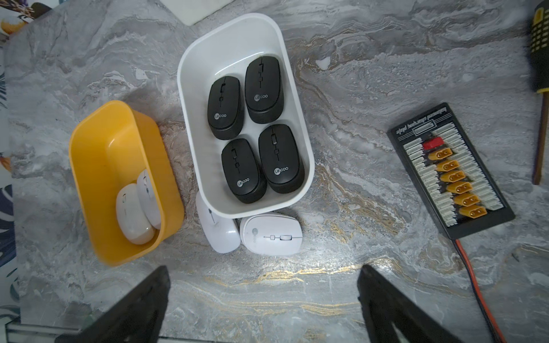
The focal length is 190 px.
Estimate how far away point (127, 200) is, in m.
0.36
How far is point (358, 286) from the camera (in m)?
0.10
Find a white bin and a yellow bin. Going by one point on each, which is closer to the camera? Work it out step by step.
White bin: pixel (190, 74), depth ≈ 29.7 cm
Yellow bin: pixel (89, 166), depth ≈ 38.6 cm
Depths: 29.7 < 38.6
Answer: white bin
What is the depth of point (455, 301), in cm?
24.5
